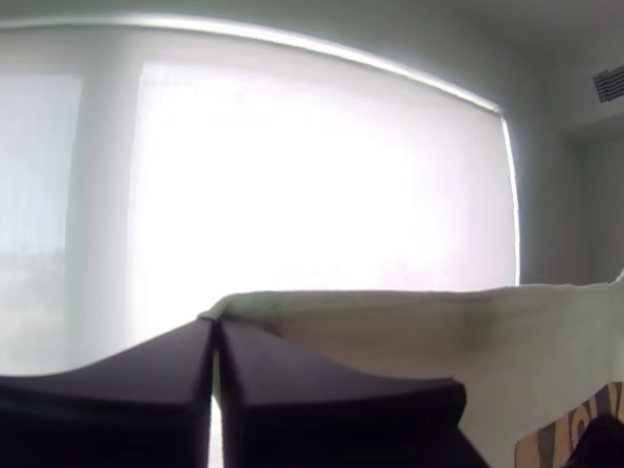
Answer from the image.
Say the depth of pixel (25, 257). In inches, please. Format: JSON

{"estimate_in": 18.8}

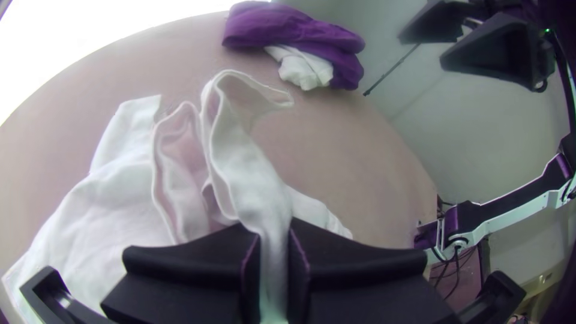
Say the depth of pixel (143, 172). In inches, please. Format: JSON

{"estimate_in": 5.9}

